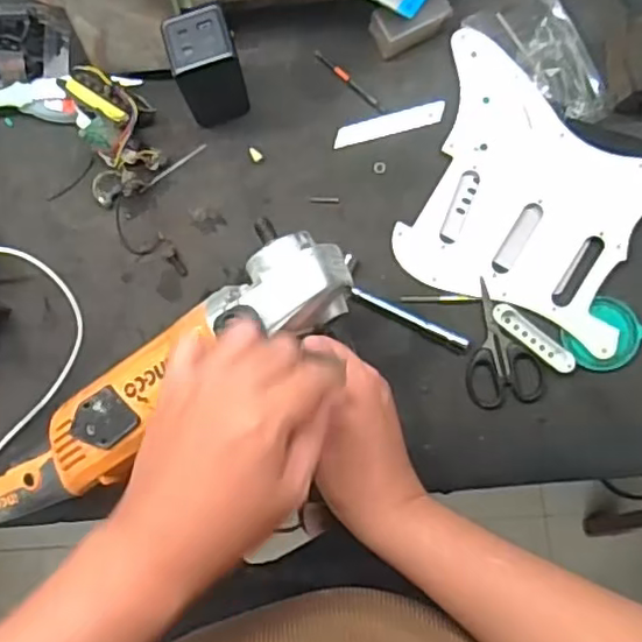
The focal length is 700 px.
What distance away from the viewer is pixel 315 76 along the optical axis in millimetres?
663

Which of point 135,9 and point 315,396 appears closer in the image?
point 315,396

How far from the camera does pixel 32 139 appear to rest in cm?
65.8

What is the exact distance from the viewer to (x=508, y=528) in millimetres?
1396

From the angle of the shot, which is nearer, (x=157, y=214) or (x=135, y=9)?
(x=135, y=9)

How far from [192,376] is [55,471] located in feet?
0.89

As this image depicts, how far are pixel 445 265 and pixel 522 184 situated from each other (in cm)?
9.7

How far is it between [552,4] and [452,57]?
9.4cm

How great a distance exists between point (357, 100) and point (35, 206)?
33.0 centimetres

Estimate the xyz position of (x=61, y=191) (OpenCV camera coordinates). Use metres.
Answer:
(-0.255, -0.127, 0.655)

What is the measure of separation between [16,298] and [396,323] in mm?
370

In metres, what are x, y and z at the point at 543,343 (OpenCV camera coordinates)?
(0.197, 0.019, 0.662)

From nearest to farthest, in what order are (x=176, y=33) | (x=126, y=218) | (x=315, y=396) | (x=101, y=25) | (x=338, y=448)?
(x=315, y=396) → (x=338, y=448) → (x=176, y=33) → (x=101, y=25) → (x=126, y=218)

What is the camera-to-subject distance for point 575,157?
0.64 meters

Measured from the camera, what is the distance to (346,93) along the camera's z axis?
0.66 meters

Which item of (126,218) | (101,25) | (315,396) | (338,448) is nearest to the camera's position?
(315,396)

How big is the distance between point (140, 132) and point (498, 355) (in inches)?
15.52

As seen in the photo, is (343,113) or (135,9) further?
(343,113)

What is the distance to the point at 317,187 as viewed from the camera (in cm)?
66.1

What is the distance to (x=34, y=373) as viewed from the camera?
0.65 metres

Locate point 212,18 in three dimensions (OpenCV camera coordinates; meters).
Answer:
(-0.086, -0.238, 0.533)

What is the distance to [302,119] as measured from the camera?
26.05 inches

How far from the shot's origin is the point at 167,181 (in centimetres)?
65.9
